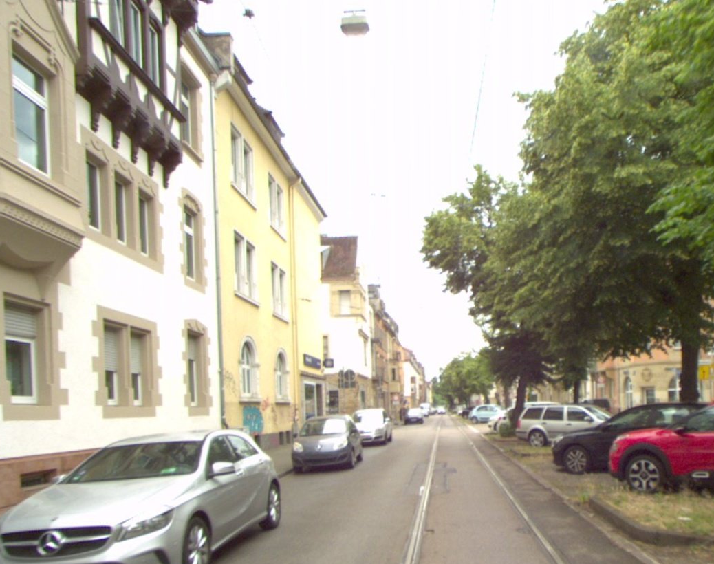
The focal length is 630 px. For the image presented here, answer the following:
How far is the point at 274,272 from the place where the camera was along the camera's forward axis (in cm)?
2730

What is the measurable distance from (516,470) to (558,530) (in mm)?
7533

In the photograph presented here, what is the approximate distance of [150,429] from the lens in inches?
580

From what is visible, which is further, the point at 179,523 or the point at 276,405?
the point at 276,405

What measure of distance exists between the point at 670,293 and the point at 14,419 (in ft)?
40.7

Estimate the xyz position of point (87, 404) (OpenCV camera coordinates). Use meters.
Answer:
(-5.03, 2.37, 12.38)

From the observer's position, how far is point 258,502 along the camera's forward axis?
7.79 m

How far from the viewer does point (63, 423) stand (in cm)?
1163

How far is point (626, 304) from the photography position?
1205 centimetres

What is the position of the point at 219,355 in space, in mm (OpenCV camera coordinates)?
(-4041, 2294, 19470)

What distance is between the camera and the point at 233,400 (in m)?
20.3

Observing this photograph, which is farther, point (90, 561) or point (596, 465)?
point (596, 465)

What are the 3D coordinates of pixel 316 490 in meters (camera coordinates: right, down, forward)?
(-0.85, 4.46, 13.12)

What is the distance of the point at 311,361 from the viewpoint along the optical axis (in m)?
30.7

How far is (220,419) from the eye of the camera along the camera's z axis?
1902 cm

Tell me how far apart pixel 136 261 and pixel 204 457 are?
9.06 m

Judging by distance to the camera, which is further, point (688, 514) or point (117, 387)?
point (117, 387)

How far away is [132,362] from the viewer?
14791 mm

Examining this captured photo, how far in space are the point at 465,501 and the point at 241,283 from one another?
14.3m

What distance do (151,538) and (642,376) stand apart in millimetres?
47810

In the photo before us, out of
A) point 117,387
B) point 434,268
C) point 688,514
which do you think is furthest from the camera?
point 434,268

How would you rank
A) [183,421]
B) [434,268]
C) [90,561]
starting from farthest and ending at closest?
[434,268], [183,421], [90,561]

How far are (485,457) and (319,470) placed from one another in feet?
18.3
